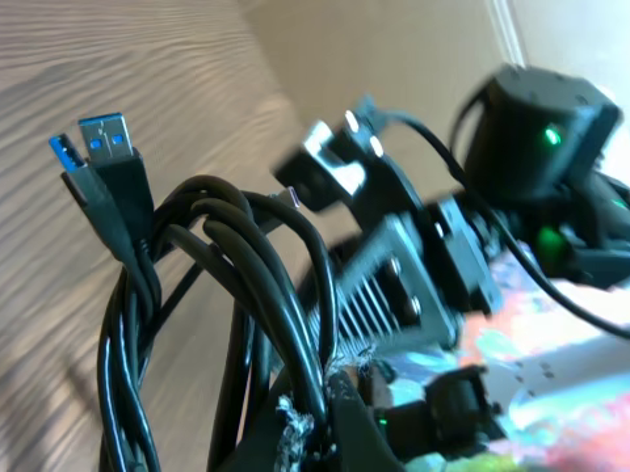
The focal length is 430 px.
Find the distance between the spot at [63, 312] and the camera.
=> 23.4 cm.
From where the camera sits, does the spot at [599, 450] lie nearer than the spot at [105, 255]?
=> No.
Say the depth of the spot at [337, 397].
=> 7.6 cm.
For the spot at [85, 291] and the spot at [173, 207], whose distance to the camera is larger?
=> The spot at [85, 291].
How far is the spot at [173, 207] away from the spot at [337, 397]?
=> 7.2 cm.
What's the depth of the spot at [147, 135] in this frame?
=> 37.3 cm.
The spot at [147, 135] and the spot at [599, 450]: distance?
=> 163.3 cm.
